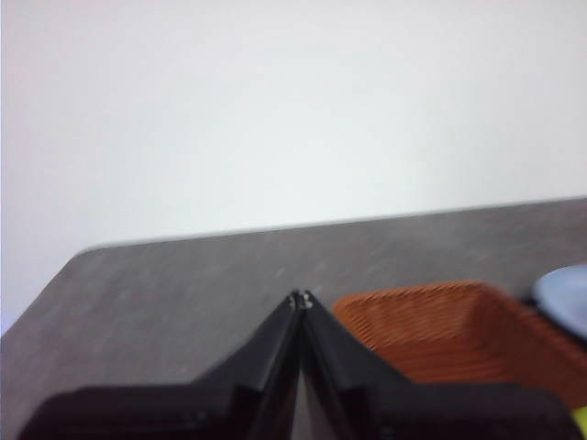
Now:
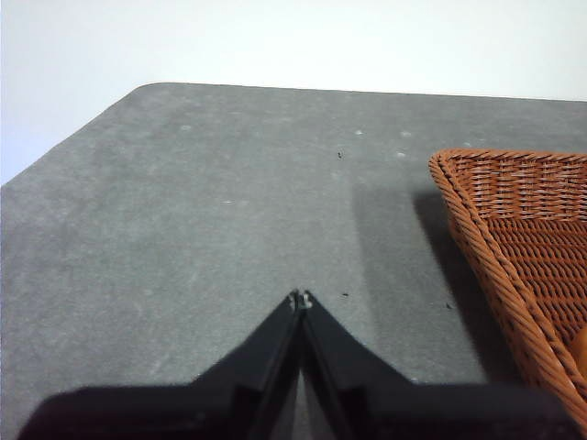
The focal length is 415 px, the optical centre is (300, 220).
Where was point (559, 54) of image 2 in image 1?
[429, 179]
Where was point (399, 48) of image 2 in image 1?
[304, 191]
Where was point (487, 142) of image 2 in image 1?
[385, 265]
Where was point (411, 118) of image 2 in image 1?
[323, 250]
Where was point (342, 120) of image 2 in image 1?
[265, 262]
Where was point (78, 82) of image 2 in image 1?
[15, 258]
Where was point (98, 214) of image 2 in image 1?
hidden
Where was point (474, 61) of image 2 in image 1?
[366, 193]
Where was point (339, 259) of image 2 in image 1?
hidden
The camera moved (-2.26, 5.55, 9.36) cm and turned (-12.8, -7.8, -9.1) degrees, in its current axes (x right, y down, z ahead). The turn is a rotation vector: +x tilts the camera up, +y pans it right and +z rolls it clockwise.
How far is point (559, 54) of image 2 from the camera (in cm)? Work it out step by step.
Match in image 1: (429, 179)
Lens distortion: small
With the camera's turn undone = (429, 179) rotated by (12.8, 7.8, 9.1) degrees = (515, 105)
Shift in y = 105 - 54 = 51 px
Pixels from centre = 105 - 220 = -115 px
Depth = (focal length * move down - pixels from centre * move ahead) / shift = (415 * 5.55 - (-115) * 9.36) / 51 = (2303.25 - (-1076.4)) / 51 = 3379.65 / 51 = 66.3 cm
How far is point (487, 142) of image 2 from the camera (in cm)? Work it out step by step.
Match in image 1: (385, 265)
Lens distortion: small
With the camera's turn undone = (385, 265) rotated by (12.8, 7.8, 9.1) degrees = (444, 190)
Shift in y = 190 - 142 = 48 px
Pixels from centre = 190 - 220 = -30 px
Depth = (focal length * move down - pixels from centre * move ahead) / shift = (415 * 5.55 - (-30) * 9.36) / 48 = (2303.25 - (-280.8)) / 48 = 2584.05 / 48 = 53.8 cm
